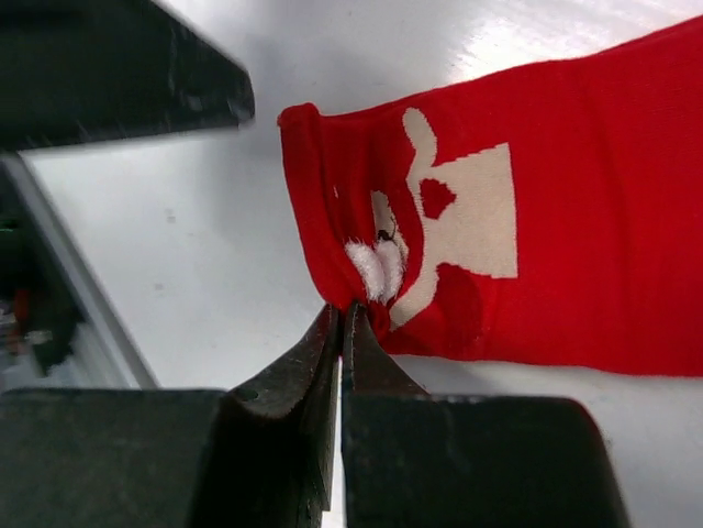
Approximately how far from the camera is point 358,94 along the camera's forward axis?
0.520 ft

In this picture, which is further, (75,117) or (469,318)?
(469,318)

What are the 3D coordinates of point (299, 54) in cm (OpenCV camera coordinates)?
(-2.5, -8.4, 17.5)

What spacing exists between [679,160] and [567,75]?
3.4 centimetres

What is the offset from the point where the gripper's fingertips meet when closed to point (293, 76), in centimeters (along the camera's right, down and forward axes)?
(-2.2, -9.4, 2.7)

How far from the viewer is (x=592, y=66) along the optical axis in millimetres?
108

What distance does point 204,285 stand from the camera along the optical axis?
0.701 feet

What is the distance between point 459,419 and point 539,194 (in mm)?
92

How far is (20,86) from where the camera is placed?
0.260 feet

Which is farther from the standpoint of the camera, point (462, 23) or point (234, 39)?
point (234, 39)

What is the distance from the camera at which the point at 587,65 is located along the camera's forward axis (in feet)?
0.36

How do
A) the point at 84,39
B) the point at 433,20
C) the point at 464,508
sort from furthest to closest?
the point at 433,20 → the point at 84,39 → the point at 464,508

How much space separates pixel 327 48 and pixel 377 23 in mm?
23

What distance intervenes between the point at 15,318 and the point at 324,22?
32.5 centimetres

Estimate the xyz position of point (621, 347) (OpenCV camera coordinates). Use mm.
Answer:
(64, 21, 105)

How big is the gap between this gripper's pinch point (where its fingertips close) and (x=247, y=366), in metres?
0.07

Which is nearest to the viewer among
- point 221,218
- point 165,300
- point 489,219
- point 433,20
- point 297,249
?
point 489,219

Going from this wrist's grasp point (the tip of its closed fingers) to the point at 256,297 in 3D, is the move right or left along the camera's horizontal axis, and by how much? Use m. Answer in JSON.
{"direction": "left", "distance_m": 0.041}

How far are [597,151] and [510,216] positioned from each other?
2.5 cm

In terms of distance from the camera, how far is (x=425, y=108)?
0.423 ft

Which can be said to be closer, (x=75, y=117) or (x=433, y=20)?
(x=75, y=117)

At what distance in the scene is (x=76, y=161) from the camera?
293mm

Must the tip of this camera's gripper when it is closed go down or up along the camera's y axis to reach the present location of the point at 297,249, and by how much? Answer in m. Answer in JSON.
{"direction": "up", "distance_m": 0.024}

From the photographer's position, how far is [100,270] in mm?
277

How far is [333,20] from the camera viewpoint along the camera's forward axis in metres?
0.16

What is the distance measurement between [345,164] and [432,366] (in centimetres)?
7.2

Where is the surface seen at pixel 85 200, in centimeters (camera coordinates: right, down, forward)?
(-18.5, -4.1, 28.7)
